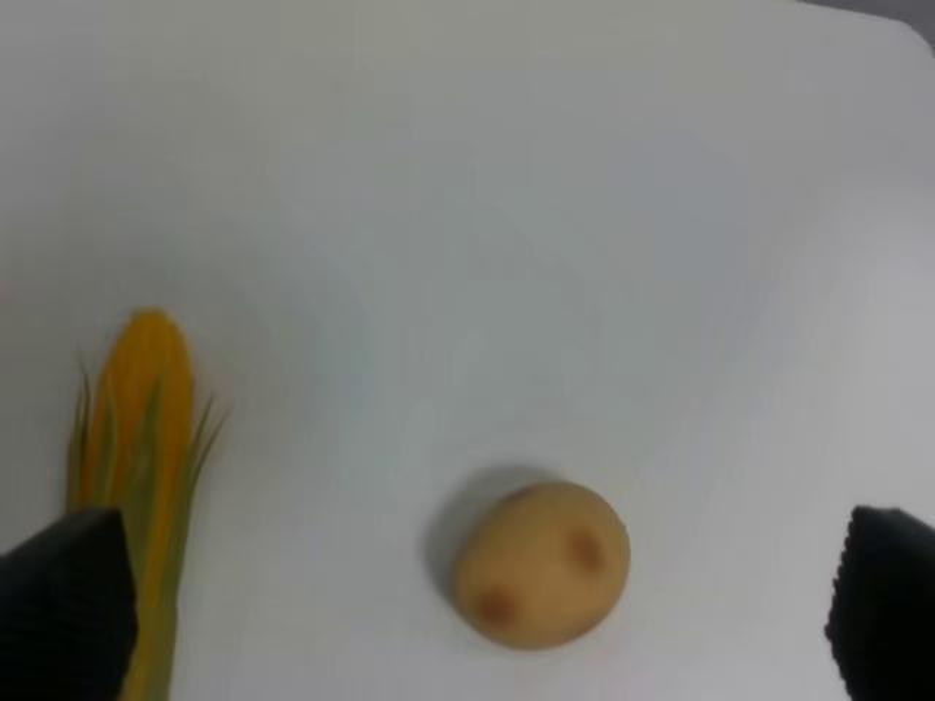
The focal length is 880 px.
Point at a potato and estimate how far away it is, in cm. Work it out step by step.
Location: (544, 565)
Edges: (485, 636), (602, 500)
Size in pixels = √((602 − 485)² + (636 − 500)²) = 179 px
Real size ≈ 7.2 cm
Distance from the camera = focal length × real size / size in pixels = 880 × 7.2 / 179 = 35.4 cm
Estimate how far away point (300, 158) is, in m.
0.435
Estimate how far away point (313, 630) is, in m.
0.380
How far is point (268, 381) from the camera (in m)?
0.405
